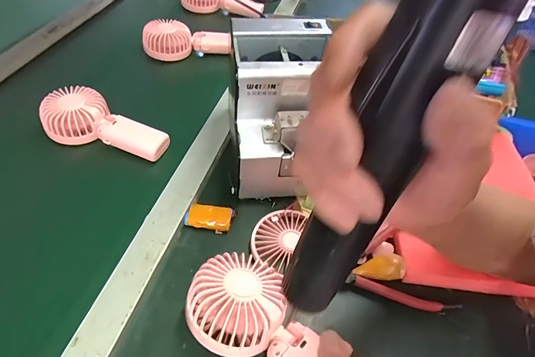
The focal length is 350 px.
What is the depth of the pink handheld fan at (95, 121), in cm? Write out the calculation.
Opposite edges: (38, 111), (169, 136)
Real span ≈ 18.7 cm
Apparent span = √((169 - 38)² + (136 - 111)²) = 133 px
Depth = focal length · real span / apparent span = 350 · 18.7 / 133 = 49.2 cm
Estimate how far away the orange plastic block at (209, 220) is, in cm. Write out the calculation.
Opposite edges: (187, 211), (231, 222)
Real span ≈ 5.3 cm
Apparent span = √((231 - 187)² + (222 - 211)²) = 45 px
Depth = focal length · real span / apparent span = 350 · 5.3 / 45 = 41.2 cm
